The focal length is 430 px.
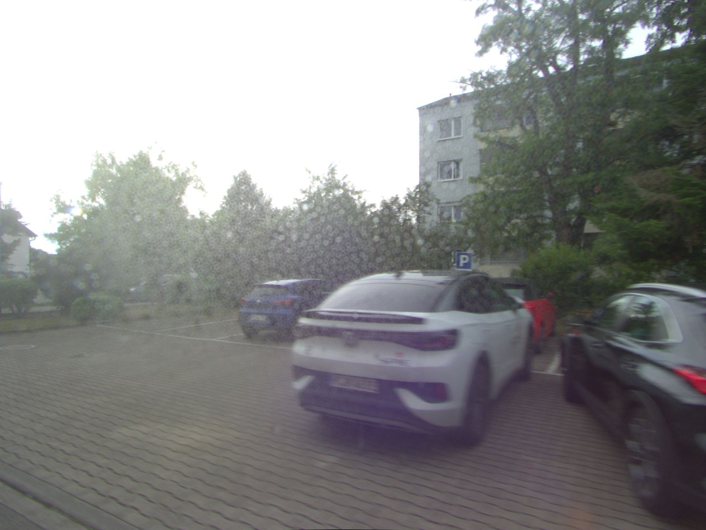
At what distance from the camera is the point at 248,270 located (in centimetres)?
1882

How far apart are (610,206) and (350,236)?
15714mm

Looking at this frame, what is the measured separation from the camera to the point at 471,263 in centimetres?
1330

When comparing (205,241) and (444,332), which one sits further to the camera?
(205,241)

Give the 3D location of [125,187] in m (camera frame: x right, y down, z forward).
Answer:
(-7.49, -2.43, 14.06)

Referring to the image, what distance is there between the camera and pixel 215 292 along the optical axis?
718 inches

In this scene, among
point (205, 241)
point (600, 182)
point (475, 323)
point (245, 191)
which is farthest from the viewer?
point (245, 191)

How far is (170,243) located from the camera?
1603 centimetres

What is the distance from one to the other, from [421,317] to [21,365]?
25.5ft

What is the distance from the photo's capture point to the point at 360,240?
2647cm

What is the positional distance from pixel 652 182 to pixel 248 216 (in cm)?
3205

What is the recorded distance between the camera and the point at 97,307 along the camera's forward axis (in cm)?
1361

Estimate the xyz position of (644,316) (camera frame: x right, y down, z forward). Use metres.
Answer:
(2.54, 0.43, 3.85)

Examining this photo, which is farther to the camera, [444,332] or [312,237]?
[312,237]

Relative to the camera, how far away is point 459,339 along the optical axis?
365 centimetres

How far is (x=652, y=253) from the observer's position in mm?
11220

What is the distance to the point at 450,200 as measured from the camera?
29884 mm

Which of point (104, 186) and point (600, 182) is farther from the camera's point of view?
point (600, 182)

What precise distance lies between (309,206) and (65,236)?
11.5m

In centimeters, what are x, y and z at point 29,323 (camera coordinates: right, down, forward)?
(-942, 163, 1233)

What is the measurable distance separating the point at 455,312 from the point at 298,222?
81.2 ft

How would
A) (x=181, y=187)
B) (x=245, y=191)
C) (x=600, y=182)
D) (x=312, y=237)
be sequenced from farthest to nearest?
(x=245, y=191)
(x=312, y=237)
(x=600, y=182)
(x=181, y=187)

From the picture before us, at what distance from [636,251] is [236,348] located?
9640 millimetres
